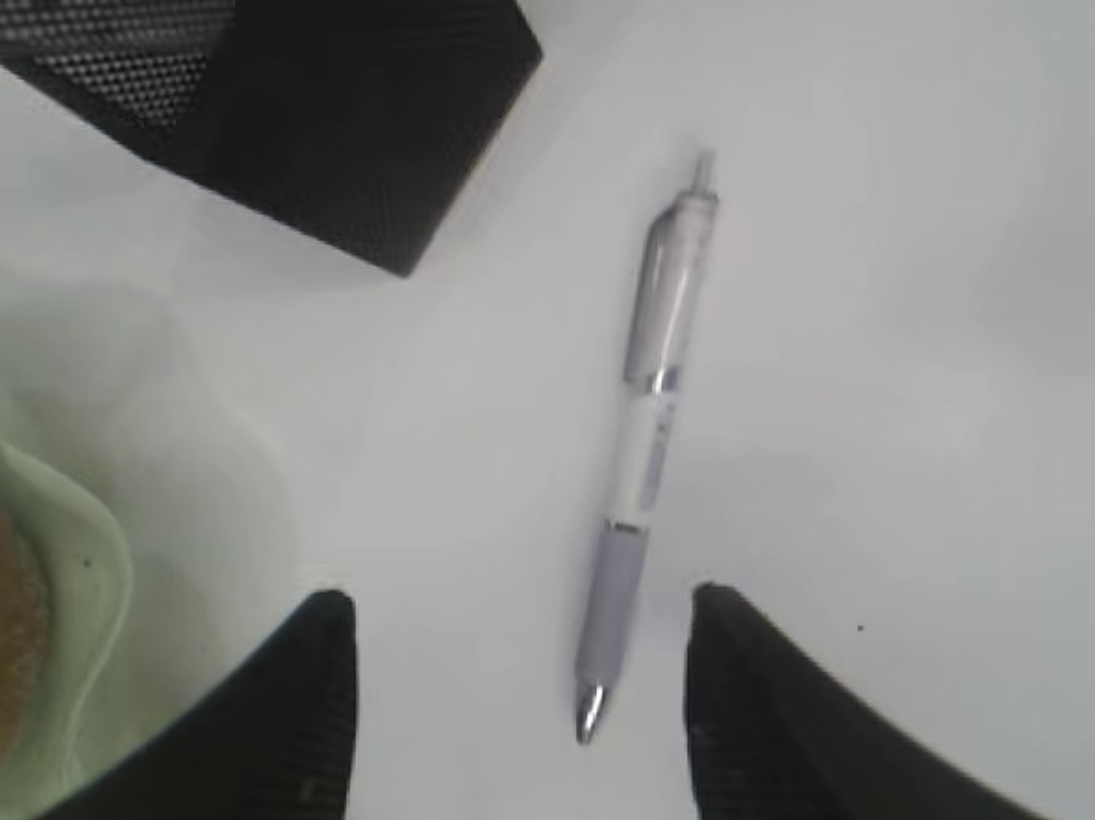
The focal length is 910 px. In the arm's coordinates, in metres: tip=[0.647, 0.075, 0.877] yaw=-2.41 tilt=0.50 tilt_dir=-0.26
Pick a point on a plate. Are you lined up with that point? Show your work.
Plate: at (188, 502)
Where the gripper would land: (640, 565)
Gap right in the image: about -0.132 m
Gap up in the image: about 0.011 m
Image right, in the arm's axes = (cos(yaw), sin(yaw)) = (cos(-2.41), sin(-2.41)) = (-0.744, -0.668)
Image up, in the arm's axes = (-sin(yaw), cos(yaw)) = (0.668, -0.744)
Move = gap right * image right + gap up * image up = -0.132 * (-0.744, -0.668) + 0.011 * (0.668, -0.744) = (0.106, 0.080) m
Target = tip + move = (0.647, 0.075) + (0.106, 0.080) = (0.753, 0.155) m
Distance to move = sqrt(0.106^2 + 0.080^2) = 0.133 m
Lined up (within 0.02 m)? 0.133 >= 0.02, so no
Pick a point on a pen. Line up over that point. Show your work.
Pen: at (641, 445)
Where the gripper would land: (640, 565)
Gap right in the image: about 0.001 m
Gap up in the image: about 0.029 m
Image right, in the arm's axes = (cos(yaw), sin(yaw)) = (cos(-2.41), sin(-2.41)) = (-0.744, -0.668)
Image up, in the arm's axes = (-sin(yaw), cos(yaw)) = (0.668, -0.744)
Move = gap right * image right + gap up * image up = 0.001 * (-0.744, -0.668) + 0.029 * (0.668, -0.744) = (0.019, -0.022) m
Target = tip + move = (0.647, 0.075) + (0.019, -0.022) = (0.666, 0.053) m
Distance to move = sqrt(0.019^2 + (-0.022)^2) = 0.029 m
Lined up to begin with (within 0.02 m)? 0.029 >= 0.02, so no
